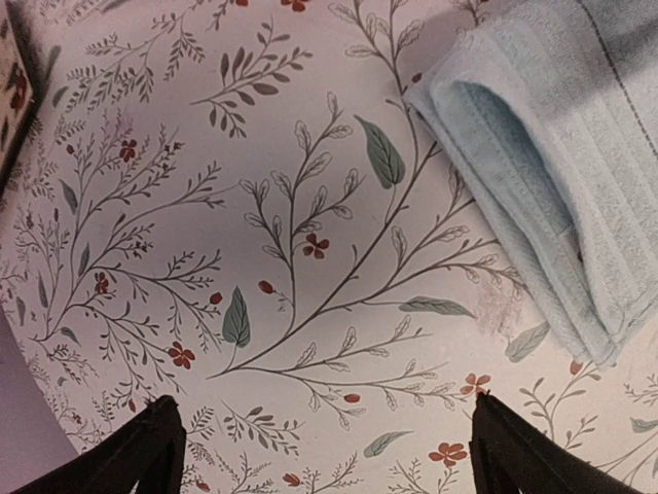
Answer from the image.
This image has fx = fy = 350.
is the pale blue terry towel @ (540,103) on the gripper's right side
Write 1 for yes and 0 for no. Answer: 1
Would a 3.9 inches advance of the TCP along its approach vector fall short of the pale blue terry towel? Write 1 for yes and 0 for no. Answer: 0
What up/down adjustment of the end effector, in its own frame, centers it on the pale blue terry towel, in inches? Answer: 3 inches up.
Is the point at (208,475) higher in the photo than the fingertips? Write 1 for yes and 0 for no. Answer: 0.
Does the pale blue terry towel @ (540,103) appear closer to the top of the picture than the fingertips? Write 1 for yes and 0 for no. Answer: 1.
